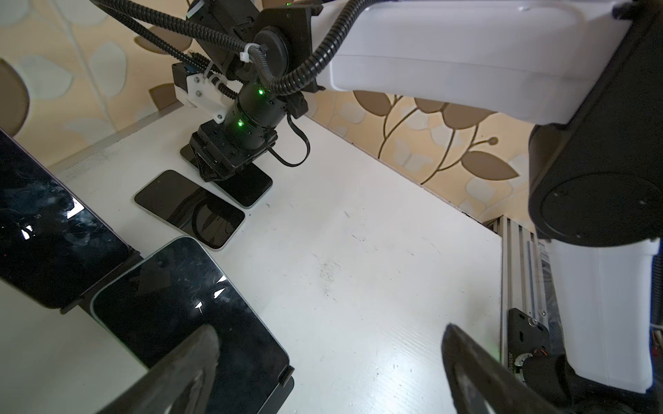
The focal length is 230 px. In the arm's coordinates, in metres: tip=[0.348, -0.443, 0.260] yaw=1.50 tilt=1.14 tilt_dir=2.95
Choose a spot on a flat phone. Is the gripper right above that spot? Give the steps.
Flat phone: at (190, 208)
Spot straight below the gripper: (287, 372)
Error right in the picture ~ -0.158 m
Error up in the picture ~ 0.197 m
Picture right, in the arm's axes = (cos(yaw), sin(yaw)) = (cos(1.50), sin(1.50)) = (0.071, 0.997)
Picture up, in the arm's axes = (-sin(yaw), cos(yaw)) = (-0.997, 0.071)
Move = error right * picture right + error up * picture up = -0.158 * (0.071, 0.997) + 0.197 * (-0.997, 0.071) = (-0.208, -0.144) m
New position = tip + move = (0.348, -0.443) + (-0.208, -0.144) = (0.140, -0.587) m
Length of the move = sqrt((-0.208)**2 + (-0.144)**2) = 0.253 m
Lined up (within 0.02 m)? 0.253 >= 0.02, so no
